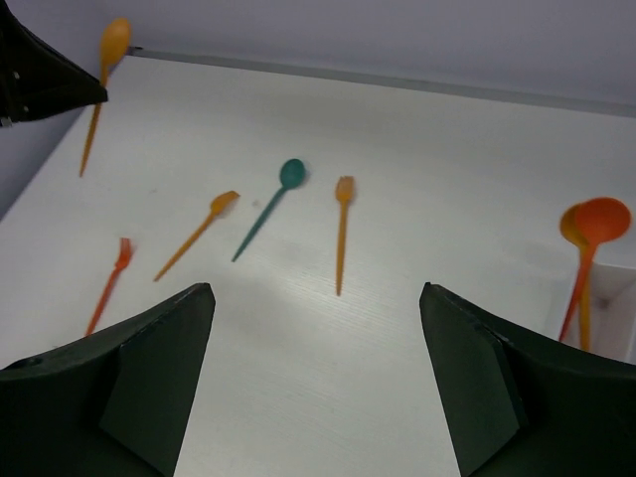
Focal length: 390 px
Question: Check: the orange spoon at 603,218 lies to the left of the end effector?
(A) No (B) Yes
Answer: (A)

Question: Would moving the gripper 4.4 in in its pointing direction leave it still before the yellow-orange spoon at 115,37?
(A) Yes (B) No
Answer: (A)

Question: Determine the axial distance between the fingertips and the teal spoon at 292,173.
(A) 14 in (B) 25 in
Answer: (A)

Question: What is the remaining forward travel for the fingers to reach the orange spoon at 603,218?
(A) 2 in (B) 6 in (C) 3 in (D) 4 in
Answer: (B)

